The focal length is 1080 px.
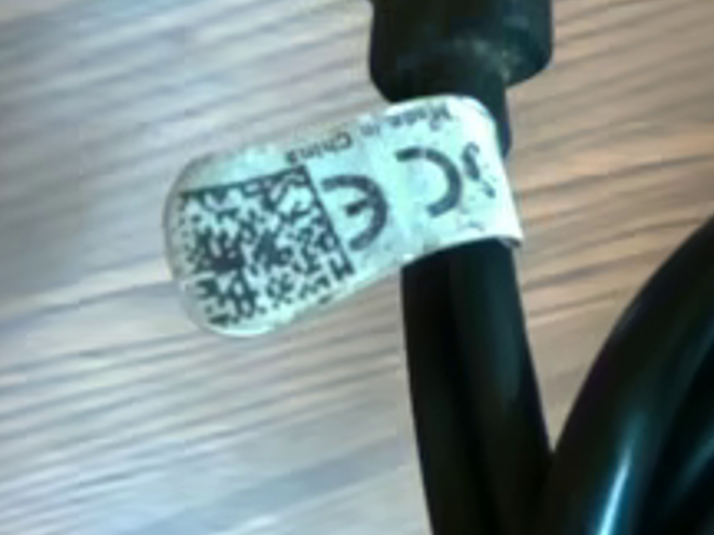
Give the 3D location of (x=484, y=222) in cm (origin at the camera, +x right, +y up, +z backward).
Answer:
(1.0, 0.3, -8.0)

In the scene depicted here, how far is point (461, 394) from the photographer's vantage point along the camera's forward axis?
0.080 metres

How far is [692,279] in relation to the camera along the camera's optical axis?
7.5 cm

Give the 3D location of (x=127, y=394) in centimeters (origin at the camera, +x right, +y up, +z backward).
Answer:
(-5.9, -3.4, -31.6)

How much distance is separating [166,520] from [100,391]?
43 millimetres

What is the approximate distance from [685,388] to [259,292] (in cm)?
3.1

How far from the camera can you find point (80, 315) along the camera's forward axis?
307mm

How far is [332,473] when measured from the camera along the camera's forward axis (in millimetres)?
341

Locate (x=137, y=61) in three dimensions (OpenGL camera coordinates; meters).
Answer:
(-0.055, 0.055, -0.298)

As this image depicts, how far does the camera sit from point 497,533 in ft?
0.255

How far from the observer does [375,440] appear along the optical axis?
34.4cm

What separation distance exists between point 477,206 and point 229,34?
235 millimetres

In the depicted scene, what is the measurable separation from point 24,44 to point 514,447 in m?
0.239

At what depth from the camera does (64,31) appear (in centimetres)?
29.1

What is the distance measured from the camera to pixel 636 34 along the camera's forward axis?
1.131 ft

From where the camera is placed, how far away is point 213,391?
1.062ft
